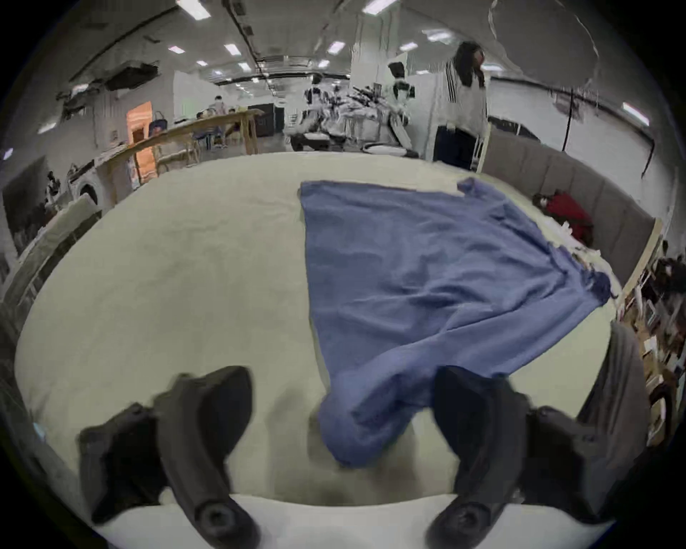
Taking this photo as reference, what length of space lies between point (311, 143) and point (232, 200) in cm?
350.8

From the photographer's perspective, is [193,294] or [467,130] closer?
[193,294]

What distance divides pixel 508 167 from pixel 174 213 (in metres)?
1.483

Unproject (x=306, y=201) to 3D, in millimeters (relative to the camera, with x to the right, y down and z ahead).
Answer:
(-55, -110, 290)

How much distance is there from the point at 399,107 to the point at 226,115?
1.829 meters

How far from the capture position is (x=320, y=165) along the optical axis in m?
0.516

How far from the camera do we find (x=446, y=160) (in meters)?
1.313

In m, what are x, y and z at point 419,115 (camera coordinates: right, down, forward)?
(1.306, -2.741, 2.631)

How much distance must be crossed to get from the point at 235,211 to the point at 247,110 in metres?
1.556

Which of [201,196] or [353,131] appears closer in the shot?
[201,196]

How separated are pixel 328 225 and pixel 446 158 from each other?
5.253ft

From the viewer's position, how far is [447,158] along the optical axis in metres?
1.299

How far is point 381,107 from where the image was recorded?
5.970 feet

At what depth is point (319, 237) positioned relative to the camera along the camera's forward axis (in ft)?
0.725

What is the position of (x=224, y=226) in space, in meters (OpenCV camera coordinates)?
(-0.153, -0.062, 0.228)

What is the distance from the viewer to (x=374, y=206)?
0.300 m

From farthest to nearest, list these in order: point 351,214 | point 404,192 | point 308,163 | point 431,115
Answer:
point 431,115 > point 308,163 > point 404,192 > point 351,214

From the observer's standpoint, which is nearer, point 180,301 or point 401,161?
point 180,301

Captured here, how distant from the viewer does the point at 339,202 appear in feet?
0.986

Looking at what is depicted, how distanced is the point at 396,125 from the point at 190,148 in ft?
8.901

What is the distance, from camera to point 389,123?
2.032 metres

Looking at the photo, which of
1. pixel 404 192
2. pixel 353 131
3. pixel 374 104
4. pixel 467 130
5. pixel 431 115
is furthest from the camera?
pixel 353 131

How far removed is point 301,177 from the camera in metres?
0.409
